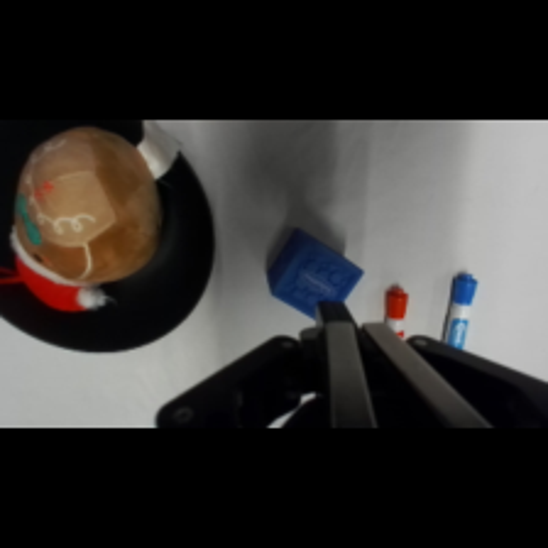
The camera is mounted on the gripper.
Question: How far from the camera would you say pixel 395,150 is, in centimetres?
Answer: 27 cm

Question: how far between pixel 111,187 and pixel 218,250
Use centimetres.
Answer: 11 cm

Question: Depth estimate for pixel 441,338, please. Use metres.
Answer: 0.32 m

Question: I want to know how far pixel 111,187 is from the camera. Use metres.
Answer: 0.19 m

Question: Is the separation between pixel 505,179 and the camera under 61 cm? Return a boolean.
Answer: true

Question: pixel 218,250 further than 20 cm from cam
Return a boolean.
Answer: true

